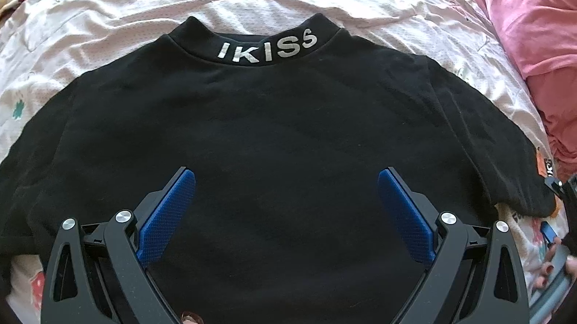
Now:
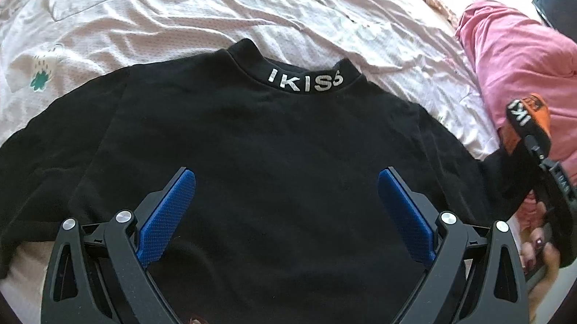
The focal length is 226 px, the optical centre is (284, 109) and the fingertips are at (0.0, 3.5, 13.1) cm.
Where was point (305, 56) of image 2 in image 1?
[270, 22]
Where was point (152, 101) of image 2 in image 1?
[96, 106]
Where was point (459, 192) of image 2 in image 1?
[493, 164]
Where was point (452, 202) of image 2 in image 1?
[487, 178]
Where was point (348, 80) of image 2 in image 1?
[324, 38]
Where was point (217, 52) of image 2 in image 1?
[159, 39]
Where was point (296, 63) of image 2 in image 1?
[258, 32]
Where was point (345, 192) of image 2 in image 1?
[329, 185]
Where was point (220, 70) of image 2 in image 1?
[164, 58]
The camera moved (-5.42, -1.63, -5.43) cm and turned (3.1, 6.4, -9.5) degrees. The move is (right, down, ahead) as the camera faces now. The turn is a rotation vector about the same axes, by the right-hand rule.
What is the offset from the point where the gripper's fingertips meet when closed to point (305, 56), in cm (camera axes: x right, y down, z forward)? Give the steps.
In image 1: (270, 22)
Lens distortion: small
With the camera's turn undone = (270, 22) rotated by (-3.1, -6.4, 9.5) degrees = (259, 32)
Shift in x = 259 - 305 = -46 px
Pixels from centre = 259 - 284 = -25 px
Depth = (focal length × move right - pixels from centre × move ahead) / shift = (226 × (-5.42) - (-25) × (-5.43)) / (-46) = (-1224.92 - 135.75) / (-46) = -1360.67 / (-46) = 29.6 cm
Right of the camera ≈ 2.8 cm
Down from the camera ≈ -7.1 cm
From the fingertips = (right, down, depth) - fingertips = (2.8, -7.1, 29.6) - (0.0, 3.5, 13.1) = (2.8, -10.6, 16.5) cm
Between the fingers? no
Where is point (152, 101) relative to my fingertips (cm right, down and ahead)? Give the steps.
In image 1: (96, 106)
Lens distortion: too large to triangulate
Depth by eye ≈ 18.0 cm
Right of the camera ≈ -12.1 cm
Down from the camera ≈ -0.7 cm
From the fingertips = (right, down, depth) - fingertips = (-12.1, -0.7, 18.0) - (0.0, 3.5, 13.1) = (-12.1, -4.2, 4.9) cm
Between the fingers? no
